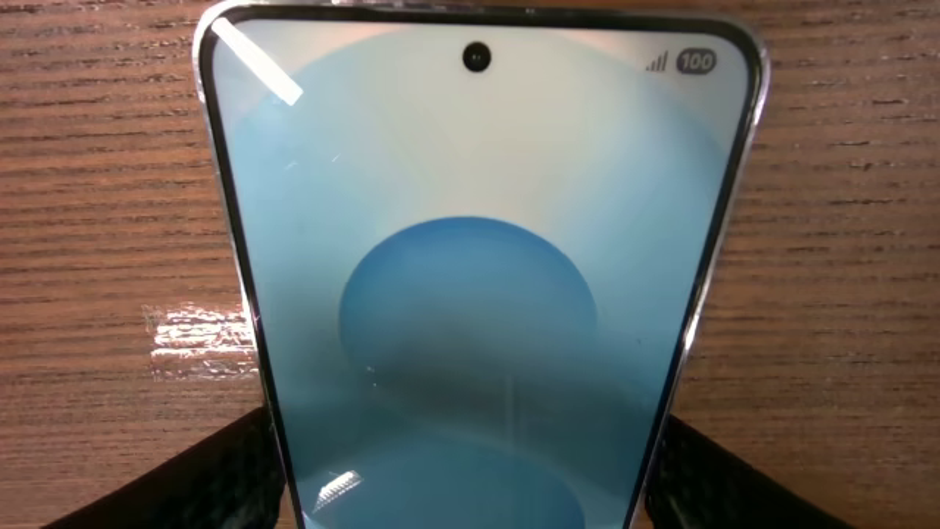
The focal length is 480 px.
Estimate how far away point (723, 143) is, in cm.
6.1
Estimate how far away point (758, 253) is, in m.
0.079
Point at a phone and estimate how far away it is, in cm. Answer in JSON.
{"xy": [481, 155], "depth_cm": 6.2}
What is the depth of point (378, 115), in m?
0.060
